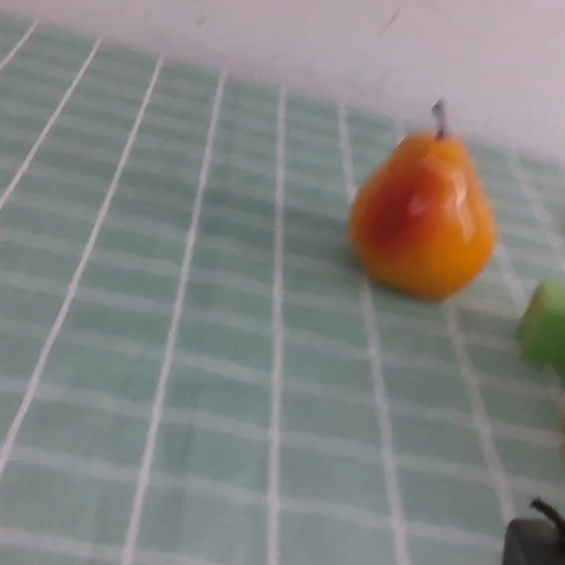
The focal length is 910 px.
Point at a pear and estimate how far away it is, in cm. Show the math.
Pixel: (424, 218)
Endpoints: (377, 280), (474, 167)
Span in pixels = √((474 − 377)² + (280 − 167)²) = 149 px
Physical span ≈ 7.3 cm
Distance from the camera = focal length × physical span ÷ span in pixels = 910 × 7.3 ÷ 149 = 44.6 cm
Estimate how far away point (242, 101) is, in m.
0.66
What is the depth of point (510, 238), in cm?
57.9
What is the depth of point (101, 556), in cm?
28.5
